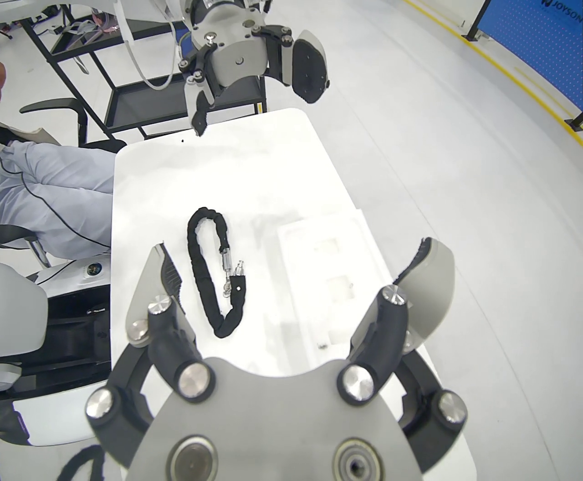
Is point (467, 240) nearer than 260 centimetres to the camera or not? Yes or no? Yes.
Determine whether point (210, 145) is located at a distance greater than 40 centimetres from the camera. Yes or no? Yes.
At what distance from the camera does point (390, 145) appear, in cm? The camera is 142.7 centimetres from point (390, 145).
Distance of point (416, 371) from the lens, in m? Its depth is about 0.076 metres.
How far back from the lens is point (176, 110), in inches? 39.9 inches, roughly.
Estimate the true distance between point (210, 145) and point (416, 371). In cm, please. The distance is about 69.5 centimetres.
